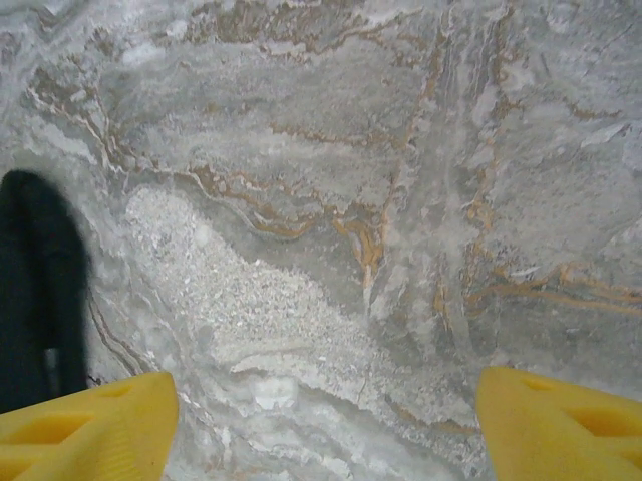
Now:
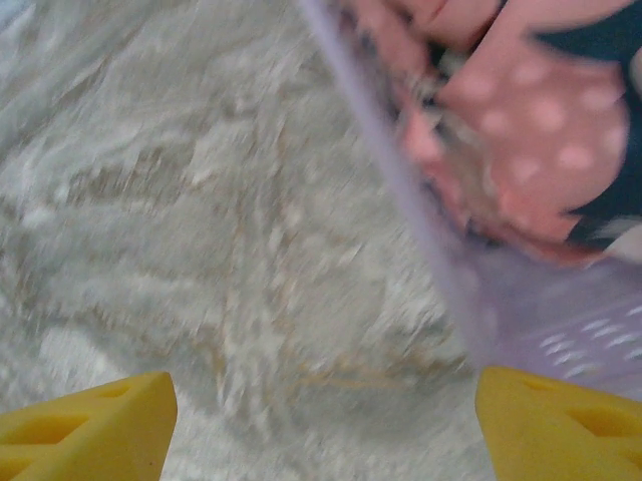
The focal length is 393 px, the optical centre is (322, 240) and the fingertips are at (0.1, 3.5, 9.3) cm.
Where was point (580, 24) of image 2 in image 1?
out of view
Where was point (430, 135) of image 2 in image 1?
out of view
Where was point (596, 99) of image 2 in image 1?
out of view
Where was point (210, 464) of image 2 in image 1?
[340, 370]
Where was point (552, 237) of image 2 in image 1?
out of view
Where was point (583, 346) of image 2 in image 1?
out of view
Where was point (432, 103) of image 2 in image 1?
out of view
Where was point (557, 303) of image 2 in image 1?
out of view
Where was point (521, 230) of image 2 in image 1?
out of view
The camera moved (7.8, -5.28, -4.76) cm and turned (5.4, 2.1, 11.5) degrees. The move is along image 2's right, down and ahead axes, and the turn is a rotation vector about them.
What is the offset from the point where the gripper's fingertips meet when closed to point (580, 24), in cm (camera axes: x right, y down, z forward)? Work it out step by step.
In image 1: out of view, so can't triangulate
Depth by eye ≈ 13.1 cm
Right of the camera = (x - centre x) × depth / focal length = (580 - 322) × 13.1 / 393 = 8.6 cm
Down from the camera = (y - centre y) × depth / focal length = (24 - 240) × 13.1 / 393 = -7.2 cm
From the fingertips = (right, down, depth) - fingertips = (8.6, -7.2, 13.1) - (0.1, 3.5, 9.3) = (8.5, -10.7, 3.8) cm
Between the fingers? no
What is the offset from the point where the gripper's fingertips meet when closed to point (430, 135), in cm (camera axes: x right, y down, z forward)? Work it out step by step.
In image 1: out of view, so can't triangulate
Depth by eye ≈ 15.3 cm
Right of the camera = (x - centre x) × depth / focal length = (430 - 322) × 15.3 / 393 = 4.2 cm
Down from the camera = (y - centre y) × depth / focal length = (135 - 240) × 15.3 / 393 = -4.1 cm
From the fingertips = (right, down, depth) - fingertips = (4.2, -4.1, 15.3) - (0.1, 3.5, 9.3) = (4.1, -7.6, 6.0) cm
Between the fingers? no
